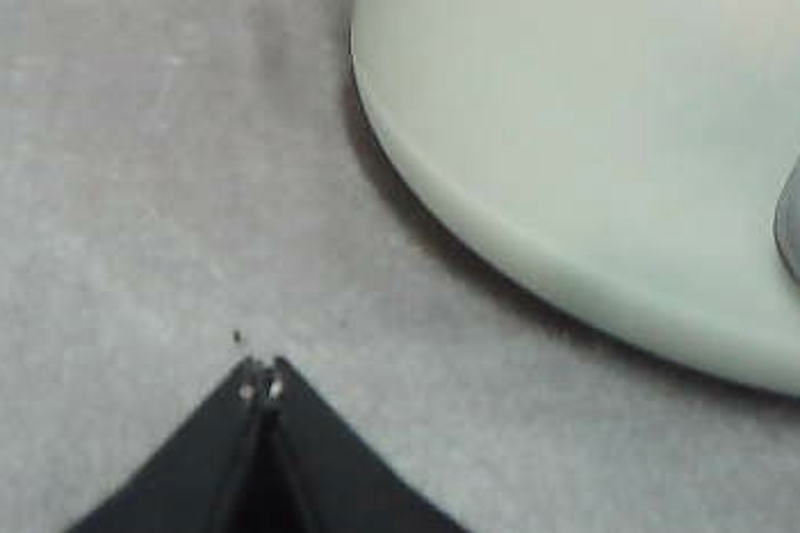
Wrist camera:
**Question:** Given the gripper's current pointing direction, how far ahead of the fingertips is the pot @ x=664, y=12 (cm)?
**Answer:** 8.4 centimeters

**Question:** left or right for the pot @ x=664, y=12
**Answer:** Right

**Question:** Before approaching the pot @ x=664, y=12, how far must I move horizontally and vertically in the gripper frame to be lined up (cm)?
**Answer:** Right: 7.7 centimeters, up: 3.3 centimeters

